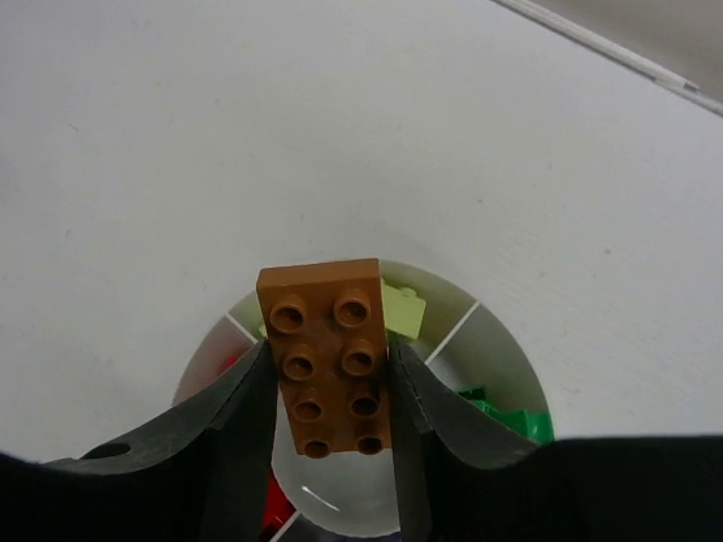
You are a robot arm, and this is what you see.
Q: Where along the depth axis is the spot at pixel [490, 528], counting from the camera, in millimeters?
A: 51 millimeters
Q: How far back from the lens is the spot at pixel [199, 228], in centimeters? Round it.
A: 32 centimeters
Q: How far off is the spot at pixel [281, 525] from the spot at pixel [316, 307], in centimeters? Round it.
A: 10 centimeters
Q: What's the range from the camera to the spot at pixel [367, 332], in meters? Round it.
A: 0.13 meters
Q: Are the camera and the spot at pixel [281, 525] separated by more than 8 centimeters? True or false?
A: True
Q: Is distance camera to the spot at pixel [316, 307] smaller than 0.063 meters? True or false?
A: False
